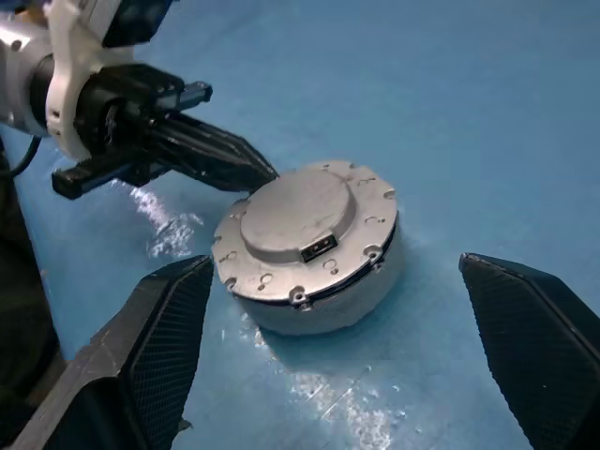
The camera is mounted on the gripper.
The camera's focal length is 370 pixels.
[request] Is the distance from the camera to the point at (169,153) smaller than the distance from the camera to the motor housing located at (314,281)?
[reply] No.
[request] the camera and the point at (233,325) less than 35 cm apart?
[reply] Yes.
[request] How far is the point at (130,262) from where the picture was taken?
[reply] 24 cm.
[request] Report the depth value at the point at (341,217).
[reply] 16 cm.
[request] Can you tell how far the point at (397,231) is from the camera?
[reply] 16 cm.
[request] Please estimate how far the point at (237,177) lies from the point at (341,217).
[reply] 6 cm.
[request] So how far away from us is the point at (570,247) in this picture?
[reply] 18 cm.
